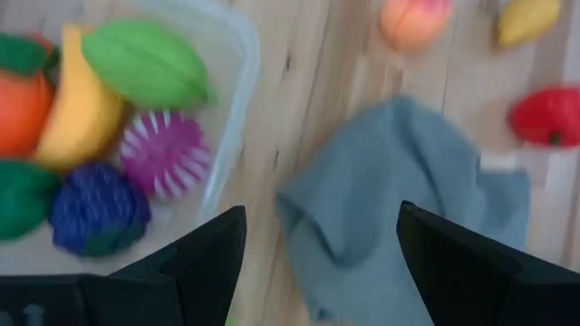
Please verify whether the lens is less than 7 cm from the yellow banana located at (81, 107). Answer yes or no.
No.

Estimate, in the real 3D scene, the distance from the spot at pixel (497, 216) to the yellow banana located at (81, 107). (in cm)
Approximately 27.4 cm.

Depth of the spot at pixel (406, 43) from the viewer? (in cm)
Around 25.0 cm.

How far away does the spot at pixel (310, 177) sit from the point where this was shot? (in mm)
204 mm, roughly.

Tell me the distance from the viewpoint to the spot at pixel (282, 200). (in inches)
I'd estimate 8.6 in.

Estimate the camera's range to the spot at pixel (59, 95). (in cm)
Its depth is about 17.3 cm.

